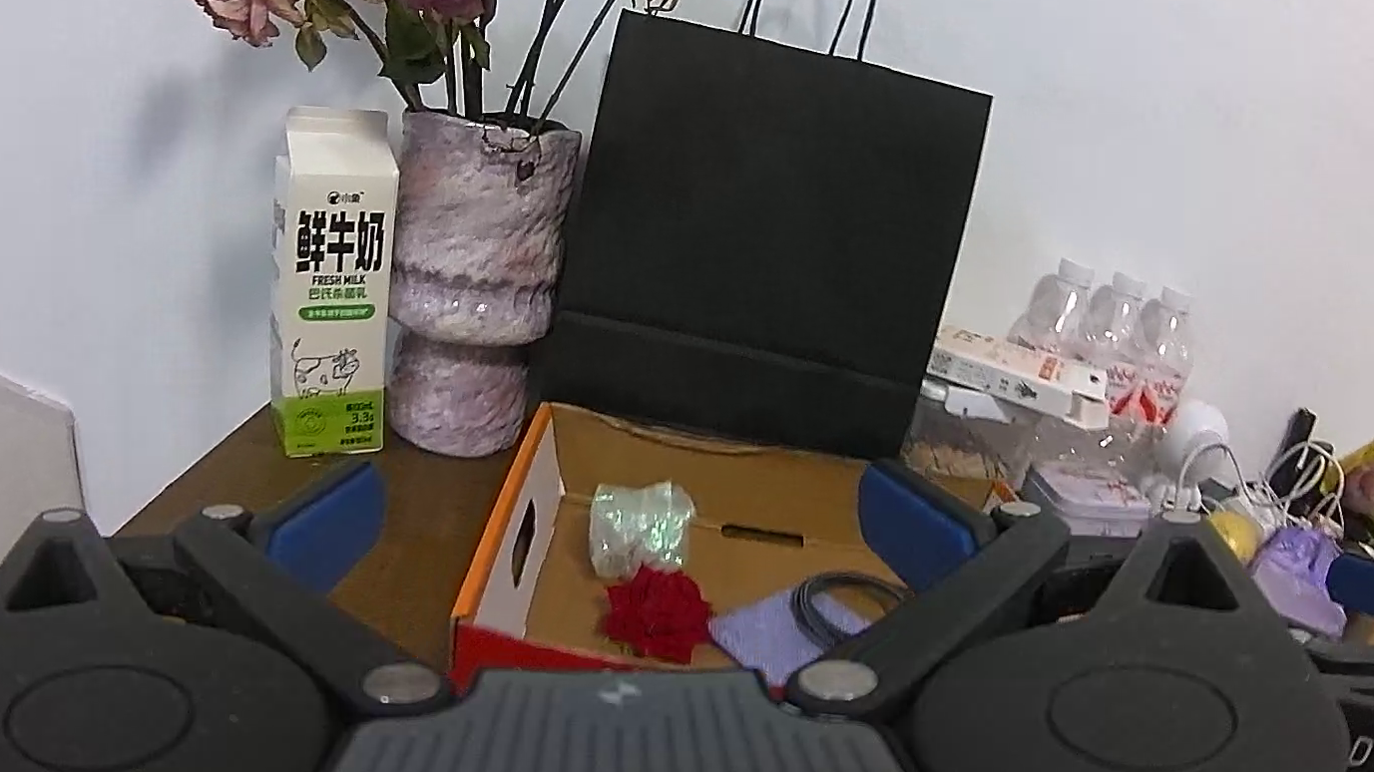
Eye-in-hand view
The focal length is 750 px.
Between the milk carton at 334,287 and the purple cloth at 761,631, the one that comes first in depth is the purple cloth.
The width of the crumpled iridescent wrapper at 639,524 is 6 cm.
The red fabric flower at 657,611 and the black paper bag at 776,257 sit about 23 cm from each other.
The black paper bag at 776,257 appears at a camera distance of 48 cm.
